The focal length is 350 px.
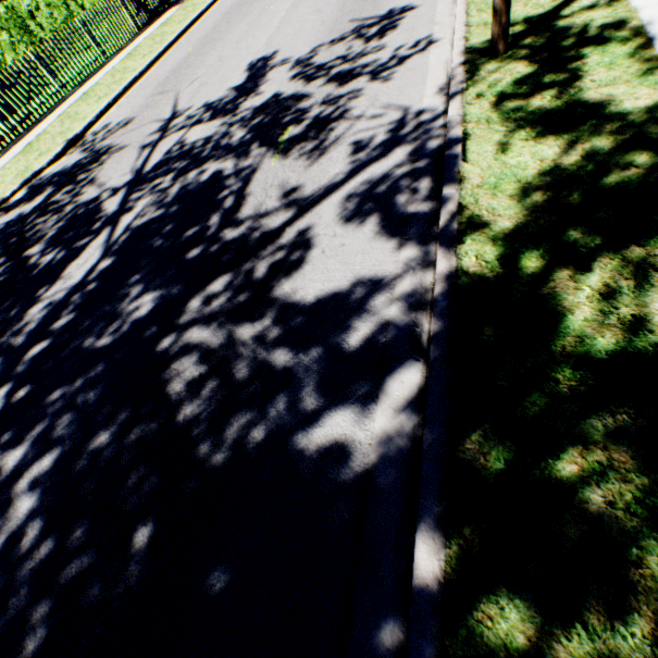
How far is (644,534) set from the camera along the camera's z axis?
1659 mm

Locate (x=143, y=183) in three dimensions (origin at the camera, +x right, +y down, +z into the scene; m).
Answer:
(-3.19, -2.50, 6.07)

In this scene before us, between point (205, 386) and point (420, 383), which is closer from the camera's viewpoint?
point (420, 383)

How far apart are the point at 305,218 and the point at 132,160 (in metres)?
4.86

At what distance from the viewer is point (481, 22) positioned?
5291 mm

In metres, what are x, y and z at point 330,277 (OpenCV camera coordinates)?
(0.02, -0.50, 3.45)

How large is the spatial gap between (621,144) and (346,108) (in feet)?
12.1

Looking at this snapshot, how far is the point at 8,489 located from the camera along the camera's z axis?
10.6ft

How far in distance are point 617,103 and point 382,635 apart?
4879 mm

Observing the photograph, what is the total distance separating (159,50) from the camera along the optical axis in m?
11.1

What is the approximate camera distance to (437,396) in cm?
235

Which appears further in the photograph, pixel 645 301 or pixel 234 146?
pixel 234 146

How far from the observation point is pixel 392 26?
260 inches

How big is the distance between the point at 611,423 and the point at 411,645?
1606 mm

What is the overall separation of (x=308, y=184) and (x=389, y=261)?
74.1 inches

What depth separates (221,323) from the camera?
3564 millimetres

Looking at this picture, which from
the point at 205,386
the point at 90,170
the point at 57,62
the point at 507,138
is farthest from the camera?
the point at 57,62

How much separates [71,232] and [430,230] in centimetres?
583

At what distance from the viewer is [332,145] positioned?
15.9 ft

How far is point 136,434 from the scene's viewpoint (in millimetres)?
3114

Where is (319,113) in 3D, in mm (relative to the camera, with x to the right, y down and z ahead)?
(-147, -3387, 5514)

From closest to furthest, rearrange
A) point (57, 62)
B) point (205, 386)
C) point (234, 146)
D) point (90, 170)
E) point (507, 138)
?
point (205, 386) < point (507, 138) < point (234, 146) < point (90, 170) < point (57, 62)

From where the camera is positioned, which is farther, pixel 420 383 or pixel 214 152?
pixel 214 152
